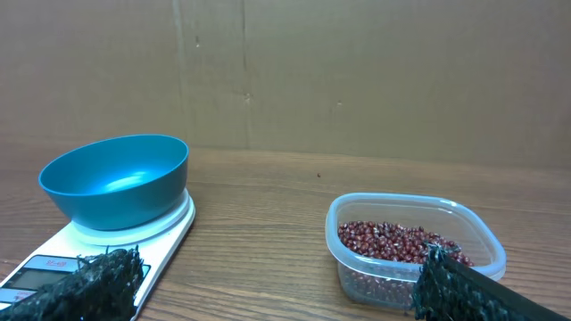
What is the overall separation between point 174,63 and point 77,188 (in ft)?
1.078

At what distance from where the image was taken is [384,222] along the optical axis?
1.120 ft

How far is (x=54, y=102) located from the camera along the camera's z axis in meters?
0.677

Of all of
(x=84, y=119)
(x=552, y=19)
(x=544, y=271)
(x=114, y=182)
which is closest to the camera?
(x=544, y=271)

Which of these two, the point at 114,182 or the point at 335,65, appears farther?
the point at 335,65

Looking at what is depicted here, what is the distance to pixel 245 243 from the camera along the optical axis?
0.372 metres

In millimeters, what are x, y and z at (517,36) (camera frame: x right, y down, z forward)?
(401, -211, 490)

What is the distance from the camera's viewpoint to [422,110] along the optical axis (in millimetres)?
562

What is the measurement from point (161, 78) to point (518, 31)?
67.5 cm

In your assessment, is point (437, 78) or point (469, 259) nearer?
point (469, 259)

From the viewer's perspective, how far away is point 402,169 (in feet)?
1.824

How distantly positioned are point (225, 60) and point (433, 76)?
40.1cm

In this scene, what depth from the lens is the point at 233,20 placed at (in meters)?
0.550

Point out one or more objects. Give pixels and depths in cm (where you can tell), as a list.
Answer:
- clear tub [412,250]
- blue bowl [117,181]: 41.9 cm
- white scale [40,273]: 30.2 cm
- brown cardboard wall [358,72]: 55.3 cm

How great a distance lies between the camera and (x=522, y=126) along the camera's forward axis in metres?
0.545

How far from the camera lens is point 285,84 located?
1.911ft

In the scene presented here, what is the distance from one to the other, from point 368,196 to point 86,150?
0.381m

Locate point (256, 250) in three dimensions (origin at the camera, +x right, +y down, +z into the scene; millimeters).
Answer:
(-33, 113, 361)
